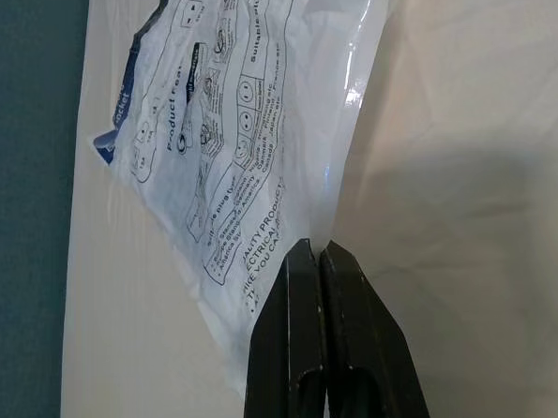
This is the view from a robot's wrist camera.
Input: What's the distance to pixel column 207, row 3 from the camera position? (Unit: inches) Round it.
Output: 7 inches
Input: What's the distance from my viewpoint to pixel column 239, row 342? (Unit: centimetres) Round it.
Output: 13 centimetres
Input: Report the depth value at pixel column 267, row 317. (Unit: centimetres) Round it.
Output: 8 centimetres
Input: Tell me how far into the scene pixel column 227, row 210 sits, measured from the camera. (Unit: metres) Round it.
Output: 0.15 metres
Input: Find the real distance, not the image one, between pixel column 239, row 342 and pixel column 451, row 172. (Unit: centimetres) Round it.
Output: 9 centimetres
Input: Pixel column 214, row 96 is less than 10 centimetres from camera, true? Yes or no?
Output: No
